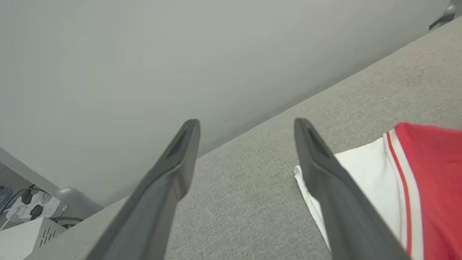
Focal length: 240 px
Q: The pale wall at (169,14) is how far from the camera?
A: 40.0 centimetres
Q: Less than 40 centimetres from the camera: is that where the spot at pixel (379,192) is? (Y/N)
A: Y
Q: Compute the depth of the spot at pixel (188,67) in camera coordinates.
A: 47.9 centimetres
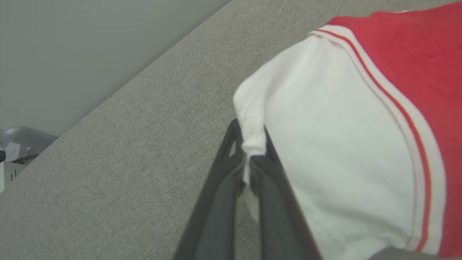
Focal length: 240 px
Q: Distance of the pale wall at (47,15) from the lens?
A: 34.6 centimetres
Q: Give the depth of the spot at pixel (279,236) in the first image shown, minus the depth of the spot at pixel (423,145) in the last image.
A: 13.2 centimetres
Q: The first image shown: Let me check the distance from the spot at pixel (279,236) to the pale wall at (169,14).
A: 37.8 centimetres
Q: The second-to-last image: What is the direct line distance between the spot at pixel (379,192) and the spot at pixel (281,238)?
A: 11.3 centimetres
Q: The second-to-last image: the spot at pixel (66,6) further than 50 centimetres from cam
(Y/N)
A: N
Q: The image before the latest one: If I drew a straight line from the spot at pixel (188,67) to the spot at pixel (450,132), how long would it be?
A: 41.8 centimetres
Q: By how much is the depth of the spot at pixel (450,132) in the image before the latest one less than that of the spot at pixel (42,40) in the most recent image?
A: 14.6 centimetres
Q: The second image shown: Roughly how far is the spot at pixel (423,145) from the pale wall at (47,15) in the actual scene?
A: 47.8 centimetres
